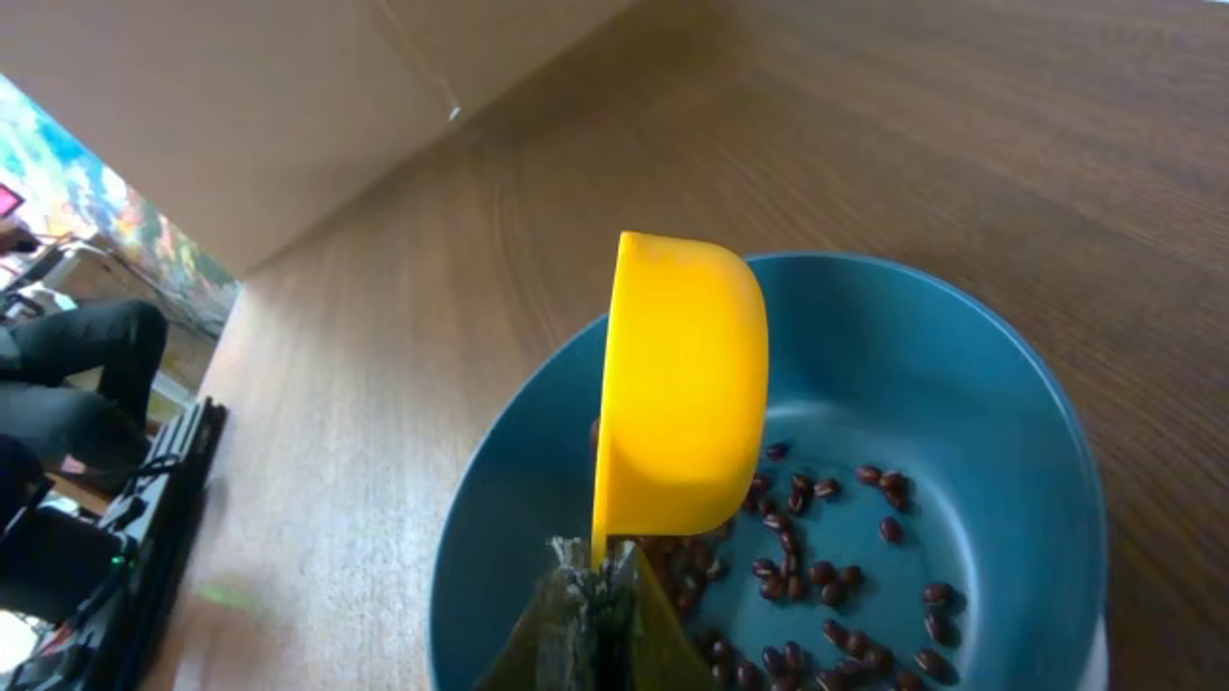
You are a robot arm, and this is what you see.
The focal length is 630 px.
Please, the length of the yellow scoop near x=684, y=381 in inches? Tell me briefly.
Around 2.1 inches, longest side.

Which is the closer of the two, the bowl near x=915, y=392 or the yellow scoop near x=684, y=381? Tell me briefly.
That's the yellow scoop.

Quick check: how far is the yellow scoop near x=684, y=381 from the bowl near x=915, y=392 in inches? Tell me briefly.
About 4.6 inches, straight-line.

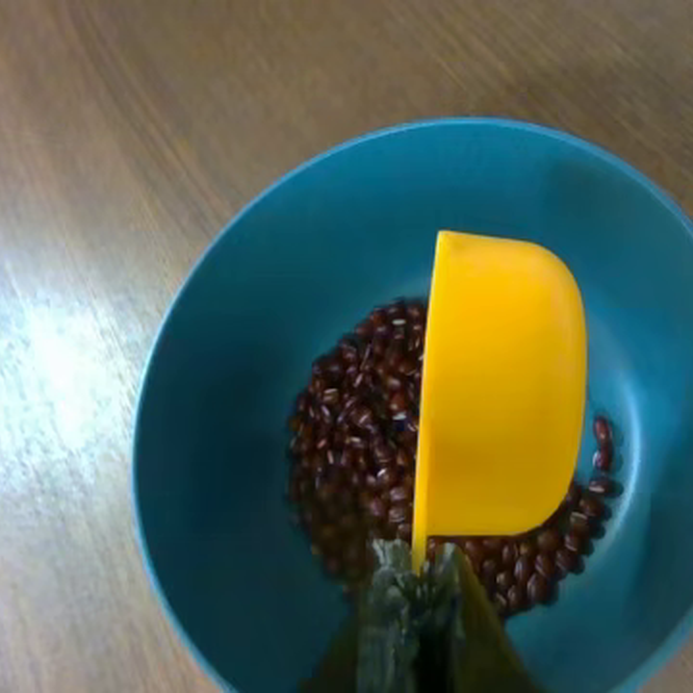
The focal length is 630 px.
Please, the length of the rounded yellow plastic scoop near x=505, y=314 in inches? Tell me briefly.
Around 2.1 inches, longest side.

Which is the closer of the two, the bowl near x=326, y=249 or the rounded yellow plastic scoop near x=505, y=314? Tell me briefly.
That's the rounded yellow plastic scoop.

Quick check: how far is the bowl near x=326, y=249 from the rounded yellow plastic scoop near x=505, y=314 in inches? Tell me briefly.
About 4.9 inches, straight-line.

